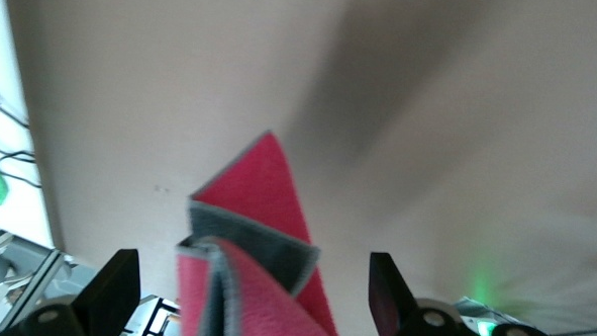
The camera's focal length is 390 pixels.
<question>To point my fingers straight at the cloth at (253, 295), up or down in my image?
(1) down (2) up</question>
<answer>(1) down</answer>
<question>Work out how far the cloth at (253, 295) is from the camera's viewpoint.
(1) 6.1 inches (2) 9.7 inches</question>
<answer>(1) 6.1 inches</answer>
